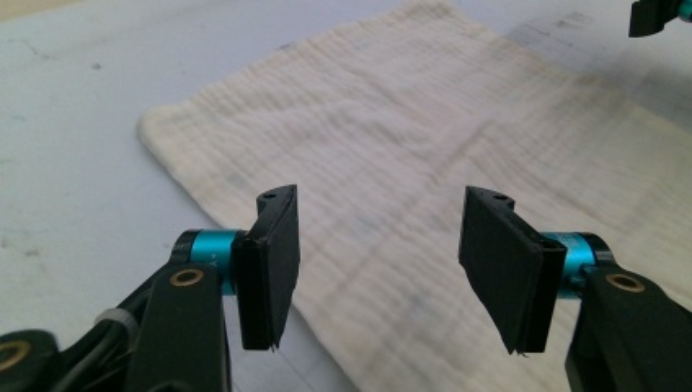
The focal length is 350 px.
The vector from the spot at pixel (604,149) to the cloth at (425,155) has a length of 13.4 cm.
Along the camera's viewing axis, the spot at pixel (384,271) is 16.9 cm out.
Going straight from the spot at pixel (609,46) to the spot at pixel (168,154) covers 39.7 cm.
